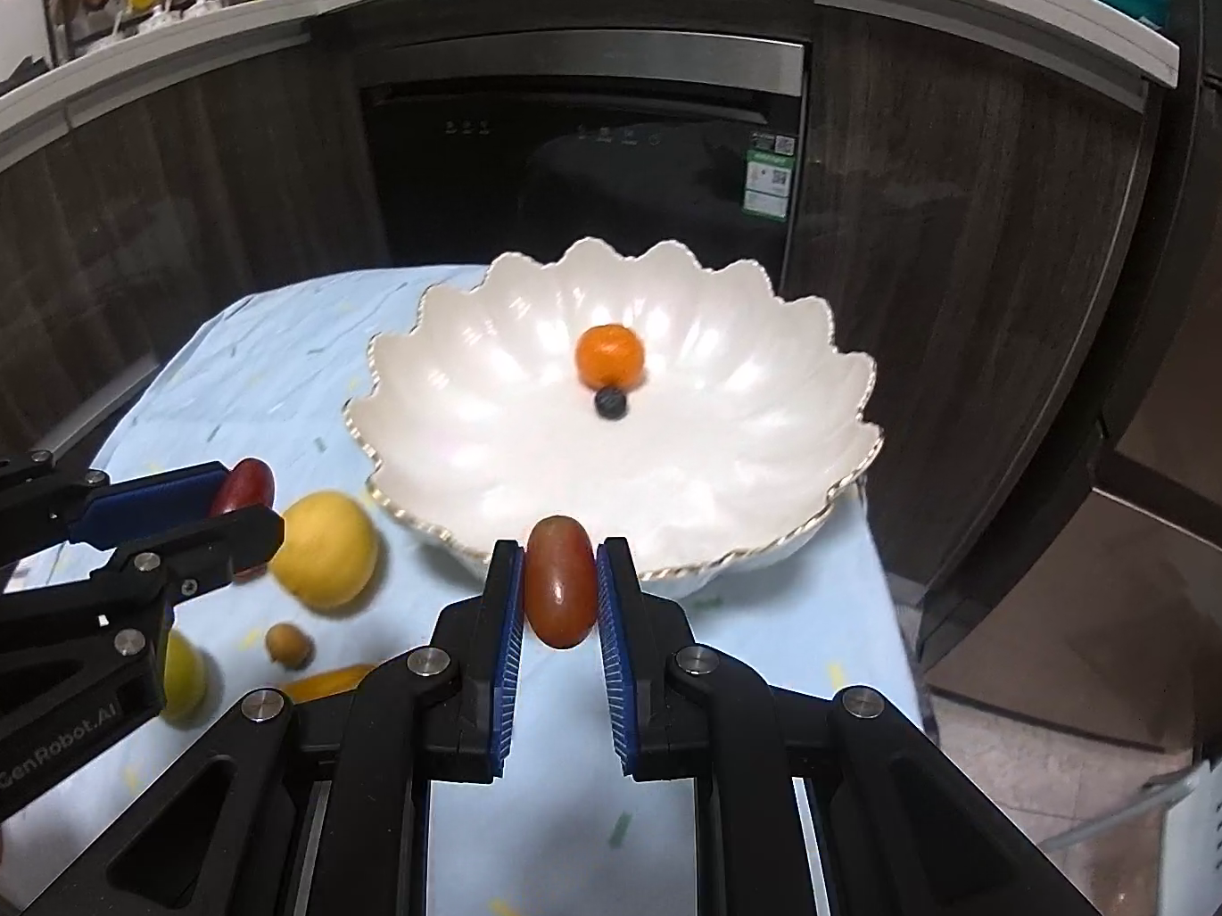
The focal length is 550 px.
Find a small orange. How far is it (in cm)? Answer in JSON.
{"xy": [610, 356], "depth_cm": 34.3}
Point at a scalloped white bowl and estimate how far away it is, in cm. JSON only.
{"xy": [461, 368], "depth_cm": 36.1}
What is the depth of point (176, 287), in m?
0.570
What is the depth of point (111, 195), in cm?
44.4
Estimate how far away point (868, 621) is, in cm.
21.9
